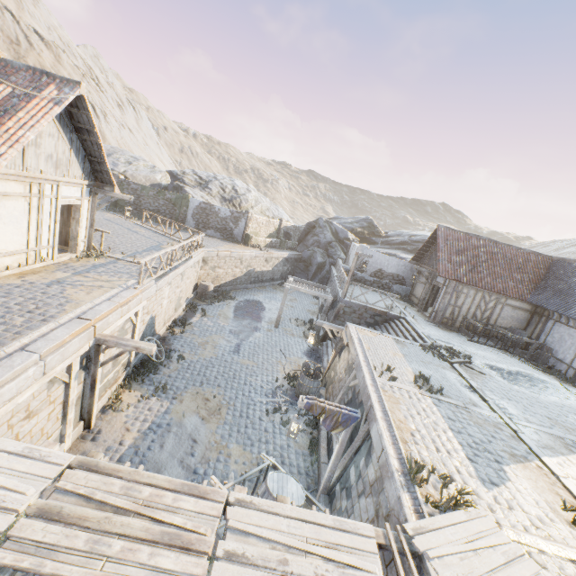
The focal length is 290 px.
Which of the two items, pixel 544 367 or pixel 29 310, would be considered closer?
pixel 29 310

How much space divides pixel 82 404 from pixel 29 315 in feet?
9.22

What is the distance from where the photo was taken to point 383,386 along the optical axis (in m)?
8.56

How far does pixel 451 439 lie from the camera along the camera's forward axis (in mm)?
6945

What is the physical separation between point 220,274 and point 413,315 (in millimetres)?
14173

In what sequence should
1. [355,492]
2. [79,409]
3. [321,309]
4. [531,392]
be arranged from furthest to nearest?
[321,309] → [531,392] → [79,409] → [355,492]

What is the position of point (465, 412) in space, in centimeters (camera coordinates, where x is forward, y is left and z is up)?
(840, -518, -363)

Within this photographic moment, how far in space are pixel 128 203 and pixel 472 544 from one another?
102ft

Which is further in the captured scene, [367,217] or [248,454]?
[367,217]

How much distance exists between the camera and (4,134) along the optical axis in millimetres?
7125

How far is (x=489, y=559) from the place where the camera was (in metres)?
4.14

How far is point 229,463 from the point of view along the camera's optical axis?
848cm

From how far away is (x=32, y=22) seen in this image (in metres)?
54.3

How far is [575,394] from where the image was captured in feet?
41.2

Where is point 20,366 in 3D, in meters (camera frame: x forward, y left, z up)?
(5.25, 4.88, -1.44)

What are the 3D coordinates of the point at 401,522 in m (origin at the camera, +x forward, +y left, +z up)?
(4.60, -1.82, -3.74)

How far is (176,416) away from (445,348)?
38.4ft

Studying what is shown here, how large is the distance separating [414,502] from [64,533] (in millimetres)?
4986

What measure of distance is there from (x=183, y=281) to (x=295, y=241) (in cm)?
2326

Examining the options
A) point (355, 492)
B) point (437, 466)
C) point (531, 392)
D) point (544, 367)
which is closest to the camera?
point (437, 466)

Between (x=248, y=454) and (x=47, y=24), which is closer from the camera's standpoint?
(x=248, y=454)

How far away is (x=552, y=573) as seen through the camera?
4.38 metres

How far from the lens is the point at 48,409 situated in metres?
6.48
